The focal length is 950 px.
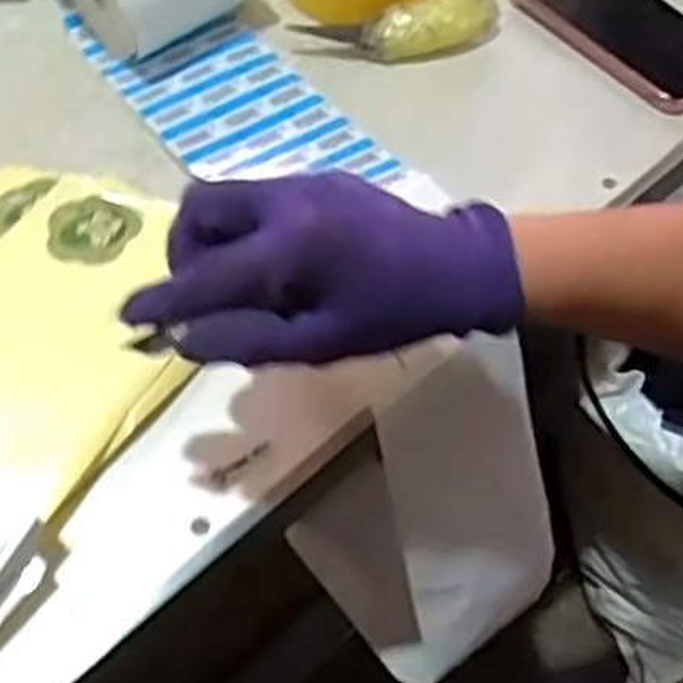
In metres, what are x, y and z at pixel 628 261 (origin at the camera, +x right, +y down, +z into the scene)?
(0.133, -0.037, 0.437)

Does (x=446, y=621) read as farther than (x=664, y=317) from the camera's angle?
Yes

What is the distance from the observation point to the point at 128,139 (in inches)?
23.53

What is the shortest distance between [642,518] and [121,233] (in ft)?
1.645

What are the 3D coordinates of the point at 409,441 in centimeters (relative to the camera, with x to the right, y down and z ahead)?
(3.7, 5.4, 51.5)

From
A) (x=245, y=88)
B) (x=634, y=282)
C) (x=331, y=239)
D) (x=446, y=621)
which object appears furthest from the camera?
(x=245, y=88)

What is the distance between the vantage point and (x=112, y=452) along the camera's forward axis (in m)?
0.481

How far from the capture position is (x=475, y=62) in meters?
0.652

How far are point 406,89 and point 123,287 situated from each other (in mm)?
242

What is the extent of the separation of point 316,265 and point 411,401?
14.8cm

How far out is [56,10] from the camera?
2.118ft

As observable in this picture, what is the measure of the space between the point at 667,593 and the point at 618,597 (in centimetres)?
5.8

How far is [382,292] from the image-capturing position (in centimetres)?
39.1

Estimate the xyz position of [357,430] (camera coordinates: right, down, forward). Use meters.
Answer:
(0.008, 0.047, 0.499)

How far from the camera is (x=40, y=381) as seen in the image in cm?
49.9

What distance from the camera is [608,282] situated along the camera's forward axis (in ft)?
1.444

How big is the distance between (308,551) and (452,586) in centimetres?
15.6

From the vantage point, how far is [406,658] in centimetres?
59.7

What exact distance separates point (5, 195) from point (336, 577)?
1.102 feet

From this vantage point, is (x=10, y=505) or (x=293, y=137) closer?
(x=10, y=505)

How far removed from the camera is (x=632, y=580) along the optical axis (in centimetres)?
84.5

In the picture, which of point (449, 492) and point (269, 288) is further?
point (449, 492)

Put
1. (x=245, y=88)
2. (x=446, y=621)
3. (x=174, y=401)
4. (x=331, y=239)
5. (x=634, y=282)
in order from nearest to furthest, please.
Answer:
1. (x=331, y=239)
2. (x=634, y=282)
3. (x=174, y=401)
4. (x=446, y=621)
5. (x=245, y=88)
